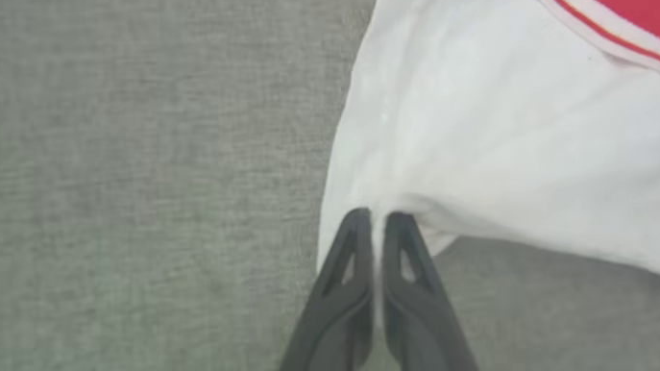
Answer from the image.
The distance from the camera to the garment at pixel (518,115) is 133 millimeters.
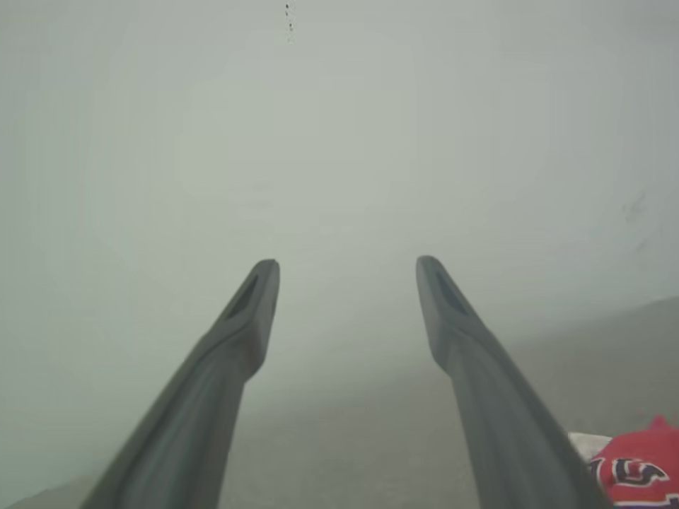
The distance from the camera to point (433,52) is 532 millimeters.
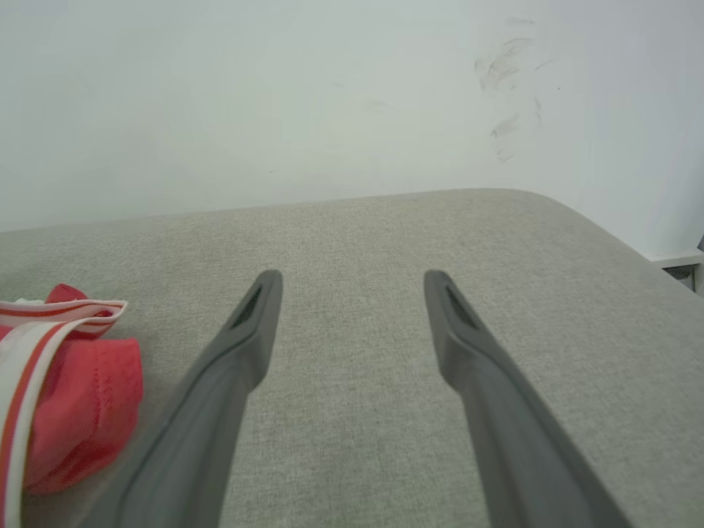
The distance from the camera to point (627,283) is 272 millimeters.
